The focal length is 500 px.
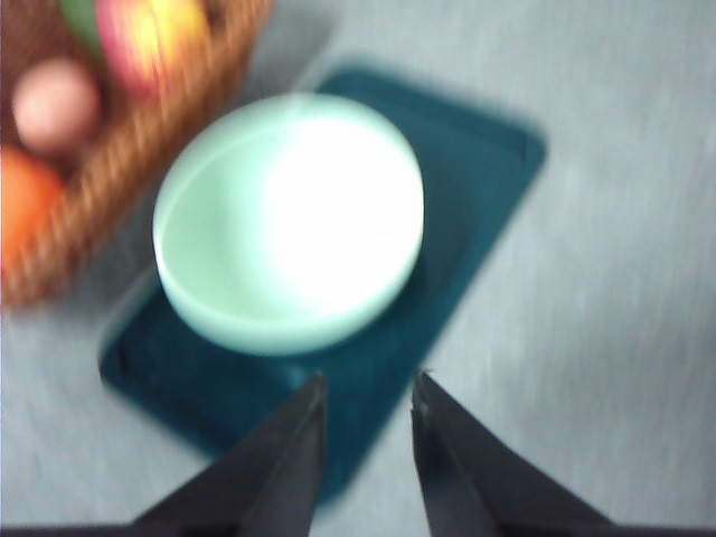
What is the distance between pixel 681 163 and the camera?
0.297 meters

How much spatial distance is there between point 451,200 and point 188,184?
148 millimetres

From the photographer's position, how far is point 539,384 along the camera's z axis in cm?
25.9

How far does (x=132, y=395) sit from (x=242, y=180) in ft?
0.433

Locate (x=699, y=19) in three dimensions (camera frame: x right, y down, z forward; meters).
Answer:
(0.222, -0.166, 0.337)

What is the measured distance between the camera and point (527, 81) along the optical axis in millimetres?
334

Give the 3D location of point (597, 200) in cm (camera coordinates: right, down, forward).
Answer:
(13.3, -3.9, 29.5)

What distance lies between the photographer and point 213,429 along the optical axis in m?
0.266

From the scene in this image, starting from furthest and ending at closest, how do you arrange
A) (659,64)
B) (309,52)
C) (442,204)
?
(309,52)
(659,64)
(442,204)

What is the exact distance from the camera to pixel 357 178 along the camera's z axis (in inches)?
10.84

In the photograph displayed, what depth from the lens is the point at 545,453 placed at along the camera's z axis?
24.7 cm

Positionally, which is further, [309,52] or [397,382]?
[309,52]

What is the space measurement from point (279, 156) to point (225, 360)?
11.7 centimetres

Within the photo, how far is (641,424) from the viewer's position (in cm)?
24.6

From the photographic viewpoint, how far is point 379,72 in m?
0.348

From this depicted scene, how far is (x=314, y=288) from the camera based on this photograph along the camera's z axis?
0.920 feet

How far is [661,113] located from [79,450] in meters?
0.390

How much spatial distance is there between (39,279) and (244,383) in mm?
129

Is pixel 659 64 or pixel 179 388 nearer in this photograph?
pixel 179 388

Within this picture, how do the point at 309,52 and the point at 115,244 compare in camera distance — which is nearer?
the point at 115,244

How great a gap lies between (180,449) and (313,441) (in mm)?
201

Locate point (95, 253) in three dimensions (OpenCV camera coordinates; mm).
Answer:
(-175, -9, 327)

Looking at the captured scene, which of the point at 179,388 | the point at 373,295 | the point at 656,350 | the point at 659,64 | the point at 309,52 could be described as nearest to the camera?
the point at 373,295
